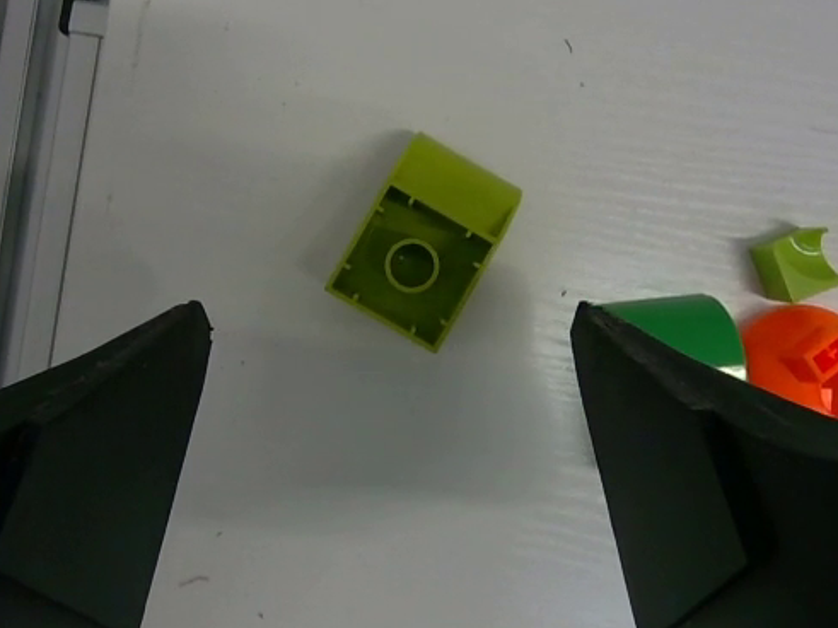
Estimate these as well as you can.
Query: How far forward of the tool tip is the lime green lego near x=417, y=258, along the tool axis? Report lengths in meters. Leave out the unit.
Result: 0.021
